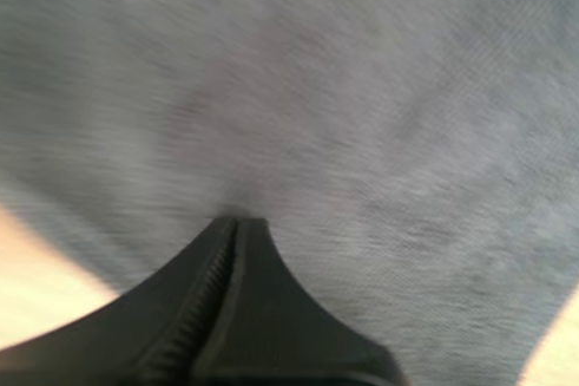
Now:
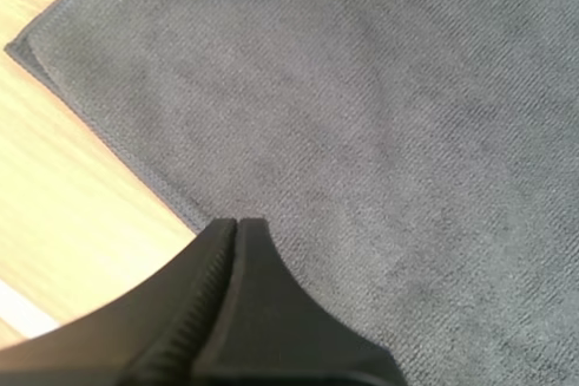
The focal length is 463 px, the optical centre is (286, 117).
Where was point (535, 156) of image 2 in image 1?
out of view
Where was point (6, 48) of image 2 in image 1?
out of view
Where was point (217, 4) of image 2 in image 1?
out of view
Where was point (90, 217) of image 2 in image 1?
out of view
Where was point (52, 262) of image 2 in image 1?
out of view
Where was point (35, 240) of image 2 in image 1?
out of view
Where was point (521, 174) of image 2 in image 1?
out of view
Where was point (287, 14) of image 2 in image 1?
out of view
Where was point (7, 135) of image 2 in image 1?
out of view
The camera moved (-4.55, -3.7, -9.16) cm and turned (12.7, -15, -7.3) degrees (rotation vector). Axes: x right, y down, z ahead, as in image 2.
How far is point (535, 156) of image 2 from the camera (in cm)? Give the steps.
Same point in image 1: out of view, so can't triangulate
Estimated depth ≈ 21.6 cm
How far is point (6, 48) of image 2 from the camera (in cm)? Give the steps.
Same point in image 1: out of view, so can't triangulate
Estimated depth ≈ 20.8 cm
